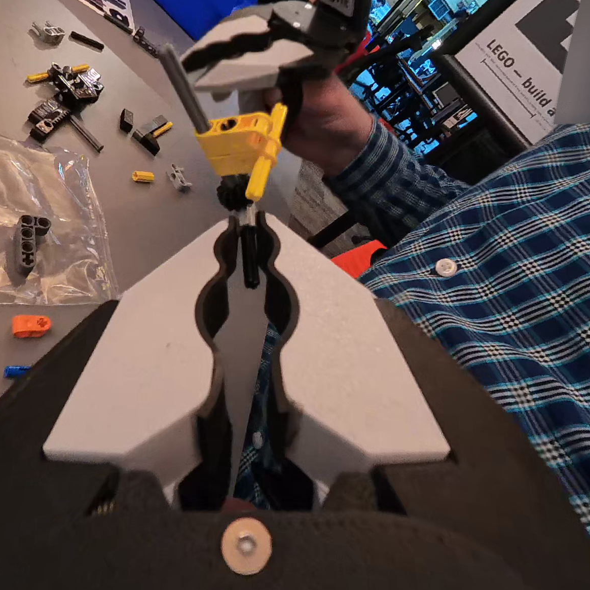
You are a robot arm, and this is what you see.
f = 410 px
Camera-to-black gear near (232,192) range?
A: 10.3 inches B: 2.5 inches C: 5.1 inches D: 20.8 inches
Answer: C
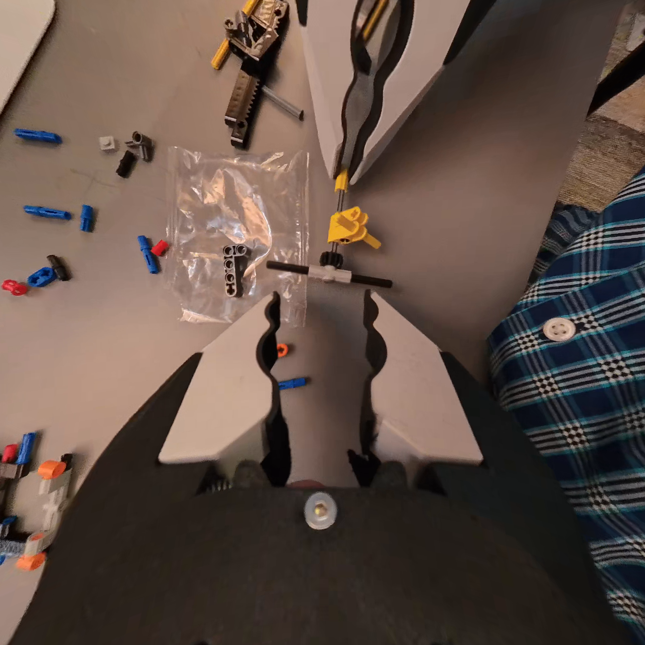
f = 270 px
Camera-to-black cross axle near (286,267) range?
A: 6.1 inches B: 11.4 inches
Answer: A
